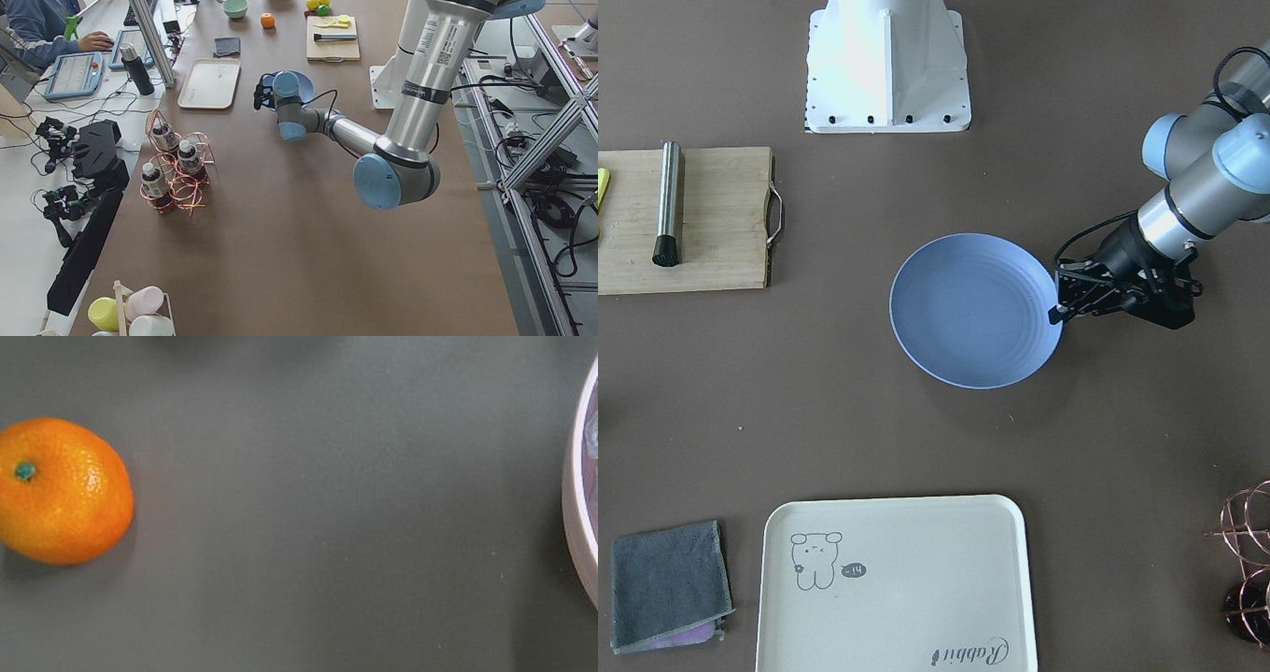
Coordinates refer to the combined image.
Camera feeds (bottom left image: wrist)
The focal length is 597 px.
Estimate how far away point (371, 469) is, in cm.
32.9
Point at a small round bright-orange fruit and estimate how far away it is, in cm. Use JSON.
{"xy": [53, 490], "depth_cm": 27.8}
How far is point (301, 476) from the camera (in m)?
0.33
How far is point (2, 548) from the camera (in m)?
0.33
